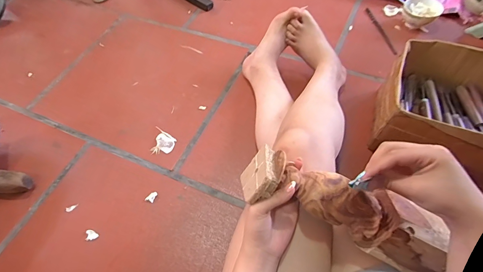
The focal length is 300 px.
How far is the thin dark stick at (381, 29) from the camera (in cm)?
95.9
